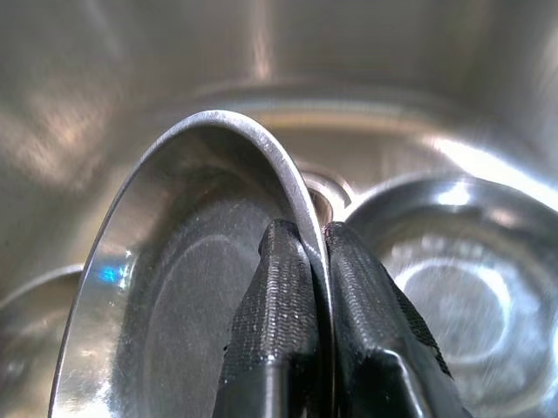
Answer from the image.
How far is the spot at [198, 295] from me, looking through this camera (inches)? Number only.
6.3
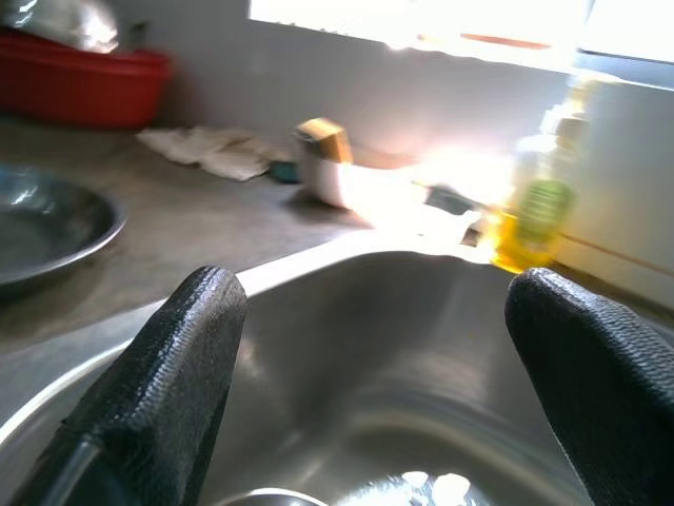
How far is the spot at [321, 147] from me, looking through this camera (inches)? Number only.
17.7
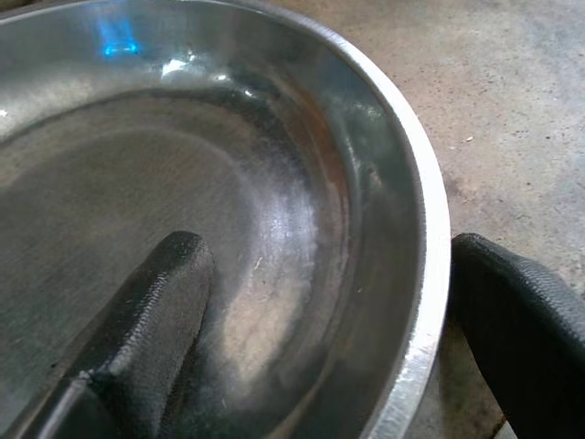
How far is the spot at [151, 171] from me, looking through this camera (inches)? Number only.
5.0
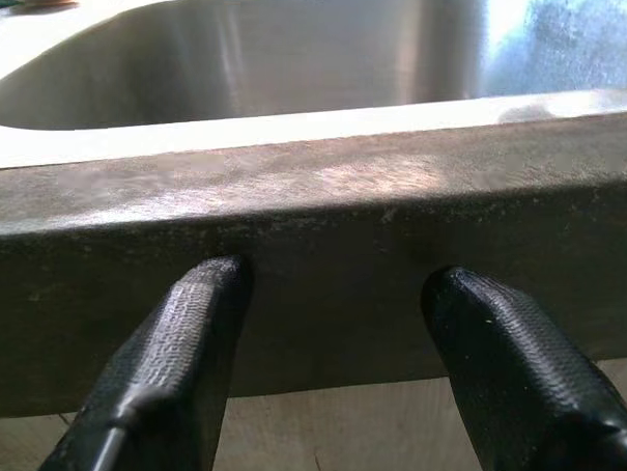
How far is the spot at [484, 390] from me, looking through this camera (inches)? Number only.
3.0
